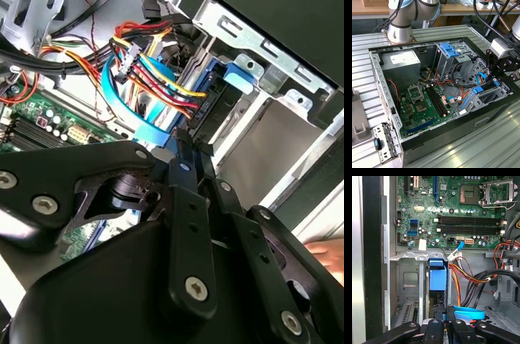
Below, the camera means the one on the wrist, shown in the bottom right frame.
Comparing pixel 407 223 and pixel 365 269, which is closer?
pixel 365 269

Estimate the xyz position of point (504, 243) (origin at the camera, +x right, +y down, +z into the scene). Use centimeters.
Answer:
(14.8, -3.6, 30.0)

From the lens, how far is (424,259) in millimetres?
175

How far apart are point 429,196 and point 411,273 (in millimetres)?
181

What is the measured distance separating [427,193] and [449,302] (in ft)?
0.793

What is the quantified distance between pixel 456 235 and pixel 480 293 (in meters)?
0.156

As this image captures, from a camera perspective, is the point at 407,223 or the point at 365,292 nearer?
the point at 365,292

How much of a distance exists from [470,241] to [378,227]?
21.3cm

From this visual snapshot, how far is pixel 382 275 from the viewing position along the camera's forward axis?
0.526 ft

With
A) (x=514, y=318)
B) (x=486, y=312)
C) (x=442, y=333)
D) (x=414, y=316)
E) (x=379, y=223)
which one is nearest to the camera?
(x=442, y=333)

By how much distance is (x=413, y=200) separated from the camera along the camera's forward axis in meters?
0.308

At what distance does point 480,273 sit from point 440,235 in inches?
4.76

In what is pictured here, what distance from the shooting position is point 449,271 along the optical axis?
0.618 ft

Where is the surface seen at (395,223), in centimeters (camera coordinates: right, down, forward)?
(-8.9, -8.0, 29.9)

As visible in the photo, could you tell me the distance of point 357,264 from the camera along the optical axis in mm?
324

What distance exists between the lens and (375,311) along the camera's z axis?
159mm

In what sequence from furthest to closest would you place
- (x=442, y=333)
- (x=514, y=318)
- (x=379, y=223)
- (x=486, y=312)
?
1. (x=486, y=312)
2. (x=514, y=318)
3. (x=379, y=223)
4. (x=442, y=333)

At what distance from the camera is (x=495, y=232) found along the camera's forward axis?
320 millimetres

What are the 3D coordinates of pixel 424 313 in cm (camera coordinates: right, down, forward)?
(-1.6, 7.3, 18.8)

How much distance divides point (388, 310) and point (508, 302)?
0.259m

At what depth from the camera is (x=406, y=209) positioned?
0.307m

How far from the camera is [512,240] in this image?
0.963ft

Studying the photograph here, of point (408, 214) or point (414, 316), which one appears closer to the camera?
point (414, 316)
